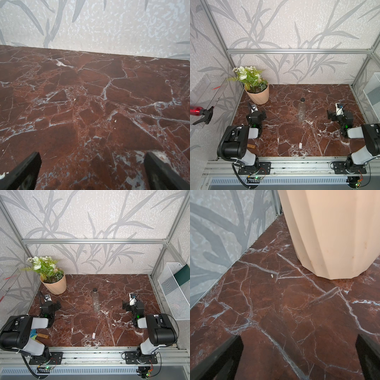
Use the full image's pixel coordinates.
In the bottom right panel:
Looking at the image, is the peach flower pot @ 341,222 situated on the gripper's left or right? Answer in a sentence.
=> For the peach flower pot @ 341,222, it's right.
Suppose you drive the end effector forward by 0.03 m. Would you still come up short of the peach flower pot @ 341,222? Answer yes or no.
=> Yes
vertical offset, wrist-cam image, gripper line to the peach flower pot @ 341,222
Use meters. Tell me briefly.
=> Approximately 0.077 m up.
